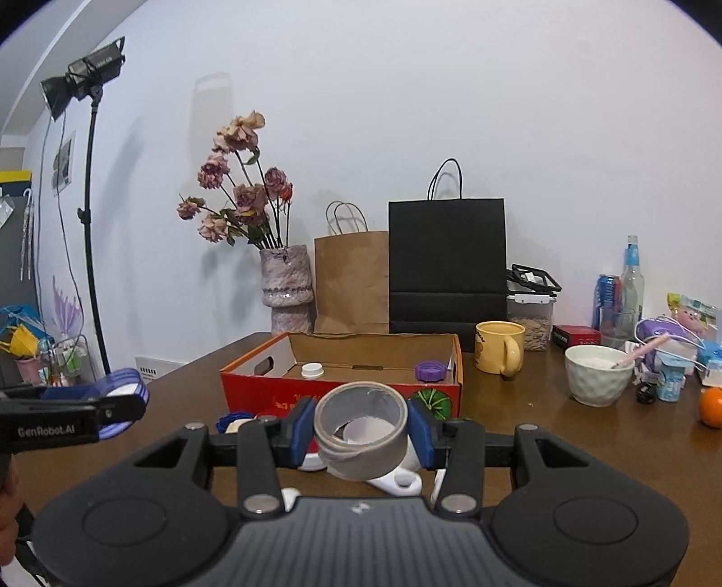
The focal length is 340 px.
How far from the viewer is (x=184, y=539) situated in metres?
0.041

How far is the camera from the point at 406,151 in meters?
0.747

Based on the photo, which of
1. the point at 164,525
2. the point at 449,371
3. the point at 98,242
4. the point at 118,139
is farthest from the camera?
the point at 98,242

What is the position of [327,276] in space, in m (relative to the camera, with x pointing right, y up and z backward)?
(-0.088, 0.126, -0.837)

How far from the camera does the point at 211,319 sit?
1.069m

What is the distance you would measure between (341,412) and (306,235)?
0.802m

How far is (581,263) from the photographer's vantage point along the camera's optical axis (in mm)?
677

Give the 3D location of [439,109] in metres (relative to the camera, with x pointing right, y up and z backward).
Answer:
(0.191, 0.536, -0.693)

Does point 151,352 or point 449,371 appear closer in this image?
point 449,371

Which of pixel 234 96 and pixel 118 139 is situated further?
pixel 118 139

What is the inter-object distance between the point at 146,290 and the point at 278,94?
2.939ft

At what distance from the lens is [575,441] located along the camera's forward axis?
335 millimetres

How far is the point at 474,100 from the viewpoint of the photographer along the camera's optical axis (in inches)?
25.89

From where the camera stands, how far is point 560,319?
2.387ft

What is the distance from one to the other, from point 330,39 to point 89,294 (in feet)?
5.364

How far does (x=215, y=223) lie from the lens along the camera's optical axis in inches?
28.63

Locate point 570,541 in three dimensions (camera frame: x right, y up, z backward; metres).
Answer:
(0.035, -0.036, -0.040)

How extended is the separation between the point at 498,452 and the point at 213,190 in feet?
3.626

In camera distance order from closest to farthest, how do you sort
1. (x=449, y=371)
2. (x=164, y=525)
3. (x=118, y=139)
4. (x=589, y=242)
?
(x=164, y=525) < (x=449, y=371) < (x=589, y=242) < (x=118, y=139)

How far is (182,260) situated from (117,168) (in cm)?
66.6

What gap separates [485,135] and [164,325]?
4.146ft

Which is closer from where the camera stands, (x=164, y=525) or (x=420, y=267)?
(x=164, y=525)

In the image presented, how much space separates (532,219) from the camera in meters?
0.694
